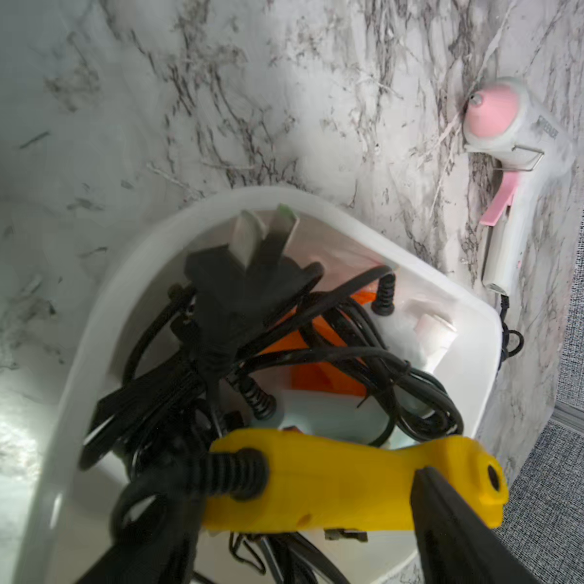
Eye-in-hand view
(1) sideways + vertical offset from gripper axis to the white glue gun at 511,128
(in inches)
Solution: Right by 5 in, up by 3 in
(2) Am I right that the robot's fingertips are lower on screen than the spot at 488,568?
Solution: No
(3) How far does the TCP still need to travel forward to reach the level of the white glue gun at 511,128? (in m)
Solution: 0.18 m
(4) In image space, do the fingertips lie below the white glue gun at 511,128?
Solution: Yes
